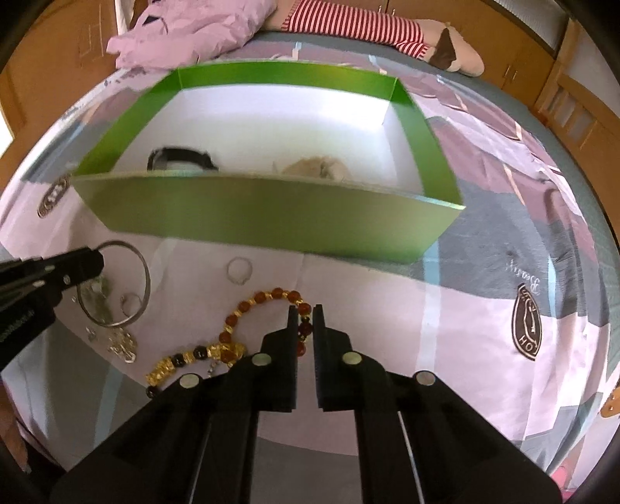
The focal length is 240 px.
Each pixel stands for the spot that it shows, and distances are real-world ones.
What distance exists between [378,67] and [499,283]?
0.51m

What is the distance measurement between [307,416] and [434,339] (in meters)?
0.10

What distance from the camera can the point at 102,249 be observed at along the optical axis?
6.18 inches

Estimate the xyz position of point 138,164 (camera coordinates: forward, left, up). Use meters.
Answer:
(0.191, 0.174, 0.091)

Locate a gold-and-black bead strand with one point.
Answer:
[186,362]

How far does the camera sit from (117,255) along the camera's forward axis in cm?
15.7

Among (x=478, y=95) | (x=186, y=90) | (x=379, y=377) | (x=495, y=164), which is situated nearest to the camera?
(x=379, y=377)

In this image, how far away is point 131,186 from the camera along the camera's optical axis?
0.11 meters

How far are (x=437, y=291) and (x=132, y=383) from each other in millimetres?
236

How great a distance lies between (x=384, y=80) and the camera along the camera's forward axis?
0.21m

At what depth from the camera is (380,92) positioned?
226 millimetres

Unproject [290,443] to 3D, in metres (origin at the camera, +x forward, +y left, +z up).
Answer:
(0.110, 0.010, -0.115)

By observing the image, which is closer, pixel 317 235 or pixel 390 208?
pixel 390 208

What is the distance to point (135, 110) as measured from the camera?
160 mm

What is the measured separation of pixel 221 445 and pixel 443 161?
18.2cm

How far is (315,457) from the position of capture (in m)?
0.11

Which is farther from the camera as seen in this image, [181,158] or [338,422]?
[181,158]

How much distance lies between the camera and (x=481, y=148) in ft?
0.94
